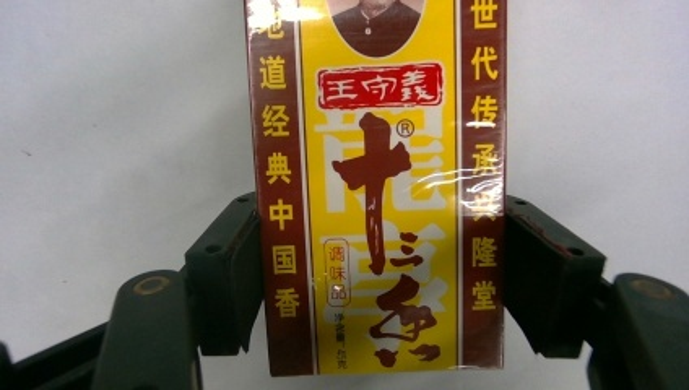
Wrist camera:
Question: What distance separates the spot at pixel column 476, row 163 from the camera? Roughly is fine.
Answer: about 7 centimeters

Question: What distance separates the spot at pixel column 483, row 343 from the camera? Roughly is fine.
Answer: about 8 centimeters

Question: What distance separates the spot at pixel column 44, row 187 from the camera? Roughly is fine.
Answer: about 11 centimeters

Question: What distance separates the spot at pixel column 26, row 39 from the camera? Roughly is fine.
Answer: about 11 centimeters

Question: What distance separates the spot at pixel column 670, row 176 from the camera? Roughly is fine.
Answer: about 10 centimeters

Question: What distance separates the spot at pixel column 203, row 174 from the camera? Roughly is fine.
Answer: about 11 centimeters

